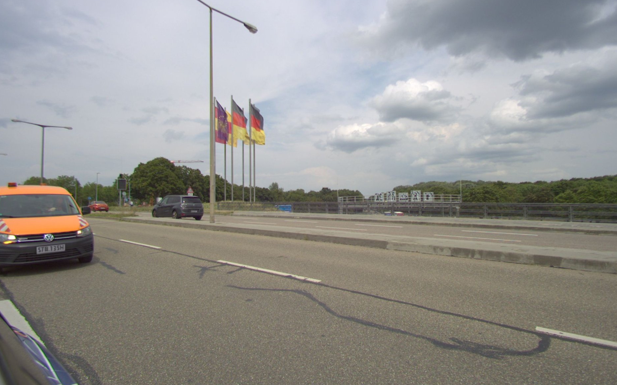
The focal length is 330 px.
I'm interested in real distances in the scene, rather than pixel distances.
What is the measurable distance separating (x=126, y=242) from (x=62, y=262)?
3550mm

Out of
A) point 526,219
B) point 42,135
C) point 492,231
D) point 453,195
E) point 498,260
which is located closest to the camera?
point 498,260

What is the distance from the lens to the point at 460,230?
1677 cm

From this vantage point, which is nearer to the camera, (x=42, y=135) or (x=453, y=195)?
(x=42, y=135)

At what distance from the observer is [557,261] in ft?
20.5

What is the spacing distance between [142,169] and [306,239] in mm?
77751

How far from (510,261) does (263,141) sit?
60.3 m

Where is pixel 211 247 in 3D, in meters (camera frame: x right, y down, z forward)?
(-3.02, 1.67, 10.27)

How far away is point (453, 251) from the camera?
750 cm

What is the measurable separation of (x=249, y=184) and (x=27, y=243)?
5298 cm

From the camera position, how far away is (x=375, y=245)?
28.9ft

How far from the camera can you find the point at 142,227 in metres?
18.4

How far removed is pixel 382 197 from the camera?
4953 cm

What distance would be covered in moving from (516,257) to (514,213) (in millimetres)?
16829

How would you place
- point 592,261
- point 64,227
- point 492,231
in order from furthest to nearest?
point 492,231 → point 64,227 → point 592,261

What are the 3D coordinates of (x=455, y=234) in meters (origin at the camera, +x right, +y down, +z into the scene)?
(6.42, 1.76, 14.42)

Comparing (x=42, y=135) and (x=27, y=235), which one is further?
(x=42, y=135)

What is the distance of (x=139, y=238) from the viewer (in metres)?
13.0

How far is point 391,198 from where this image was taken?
5005 cm

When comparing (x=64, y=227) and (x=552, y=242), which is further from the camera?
(x=552, y=242)

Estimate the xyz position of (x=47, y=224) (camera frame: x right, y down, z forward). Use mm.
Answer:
(-6255, 735, 7870)

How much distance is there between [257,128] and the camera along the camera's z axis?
6175cm

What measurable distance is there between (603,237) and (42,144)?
50.1 metres
